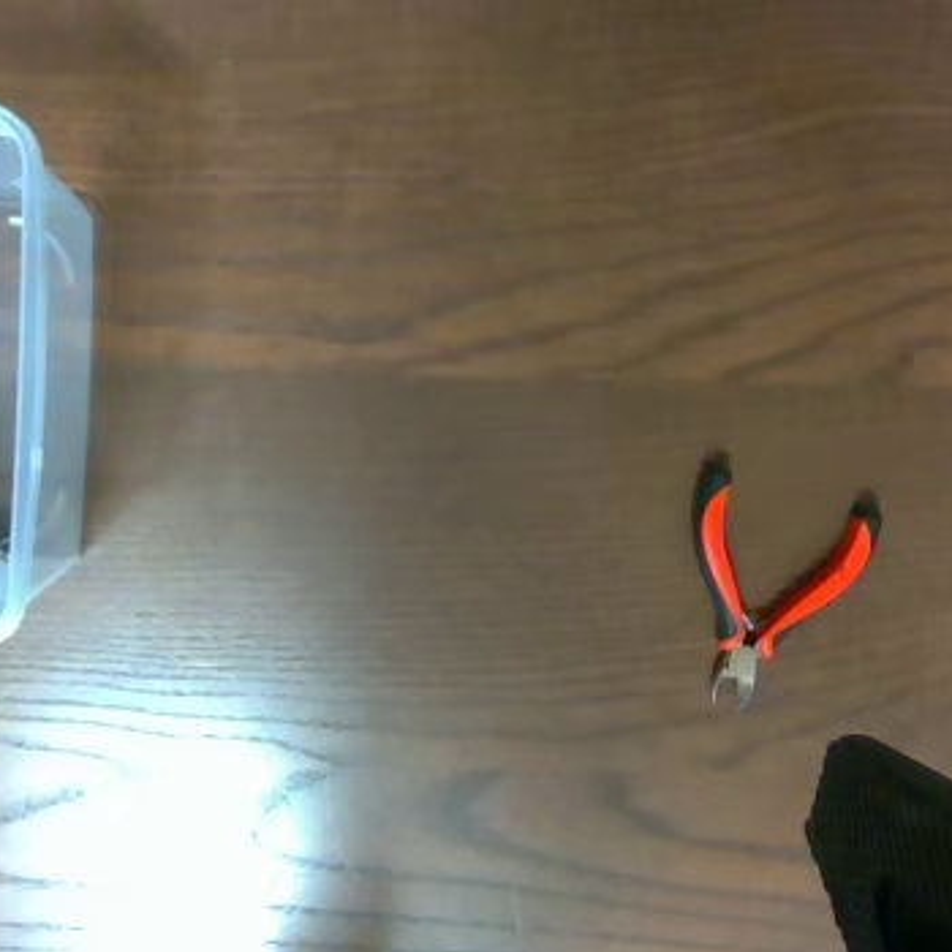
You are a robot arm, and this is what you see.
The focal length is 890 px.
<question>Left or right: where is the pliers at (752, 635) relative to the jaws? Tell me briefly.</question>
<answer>Right, I think.</answer>
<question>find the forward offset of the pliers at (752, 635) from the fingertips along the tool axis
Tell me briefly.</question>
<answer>The pliers at (752, 635) are 26.5 centimetres ahead.</answer>
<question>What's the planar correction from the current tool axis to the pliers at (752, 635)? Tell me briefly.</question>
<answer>The gripper should go 16.5 centimetres right and 15.7 centimetres down.</answer>
